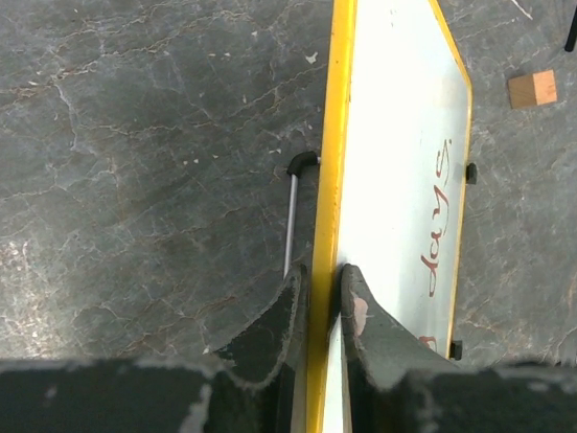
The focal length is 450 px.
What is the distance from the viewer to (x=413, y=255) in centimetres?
22.0

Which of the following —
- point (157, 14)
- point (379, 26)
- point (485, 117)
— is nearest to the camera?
point (379, 26)

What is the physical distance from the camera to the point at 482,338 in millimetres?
424

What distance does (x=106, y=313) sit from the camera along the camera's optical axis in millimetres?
297

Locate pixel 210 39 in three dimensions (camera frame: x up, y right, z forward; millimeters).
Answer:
(121, -52, 314)

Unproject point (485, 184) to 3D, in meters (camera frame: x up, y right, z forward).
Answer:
(0.031, 0.189, 0.417)

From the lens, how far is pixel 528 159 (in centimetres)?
43.8

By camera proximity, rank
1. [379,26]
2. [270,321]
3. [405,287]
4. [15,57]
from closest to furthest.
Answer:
1. [270,321]
2. [379,26]
3. [405,287]
4. [15,57]

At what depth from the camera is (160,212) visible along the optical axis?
0.31 meters

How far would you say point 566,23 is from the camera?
1.481 feet

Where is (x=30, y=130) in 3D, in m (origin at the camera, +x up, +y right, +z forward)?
(0.050, -0.149, 0.277)

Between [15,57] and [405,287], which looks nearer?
[405,287]

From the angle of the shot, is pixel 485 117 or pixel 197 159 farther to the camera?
pixel 485 117

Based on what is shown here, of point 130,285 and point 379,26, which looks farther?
point 130,285

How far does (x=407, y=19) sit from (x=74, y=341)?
26.4 centimetres

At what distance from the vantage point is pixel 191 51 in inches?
12.18

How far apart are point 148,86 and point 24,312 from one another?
156mm

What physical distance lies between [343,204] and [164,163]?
0.20 meters

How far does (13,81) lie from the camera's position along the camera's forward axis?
0.27 metres

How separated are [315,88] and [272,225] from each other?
109mm

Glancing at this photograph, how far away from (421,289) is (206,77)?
0.652ft

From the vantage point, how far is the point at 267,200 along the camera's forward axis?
334 mm

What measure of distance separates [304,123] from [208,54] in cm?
8.3
